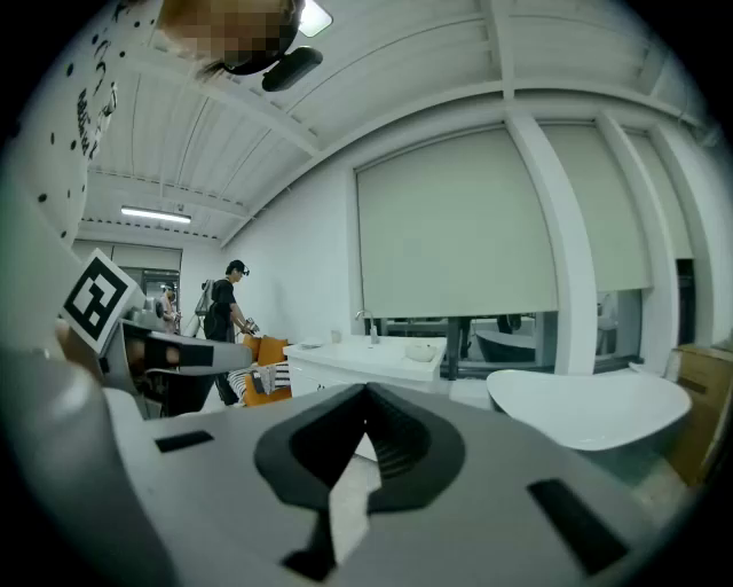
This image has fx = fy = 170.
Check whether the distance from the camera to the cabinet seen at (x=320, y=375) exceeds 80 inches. no
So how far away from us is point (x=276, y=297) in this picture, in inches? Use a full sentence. The range from the camera to point (x=276, y=297) is 80.6 inches.
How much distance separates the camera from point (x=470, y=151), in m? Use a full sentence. Looking through the camera, point (x=470, y=151) is about 1.094 metres away.
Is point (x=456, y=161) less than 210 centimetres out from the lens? yes
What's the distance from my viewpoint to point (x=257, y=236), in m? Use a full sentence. The camera sees point (x=257, y=236) at a depth of 2.463 metres.
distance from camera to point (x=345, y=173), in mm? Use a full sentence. Point (x=345, y=173) lies at roughly 1540 millimetres from the camera.
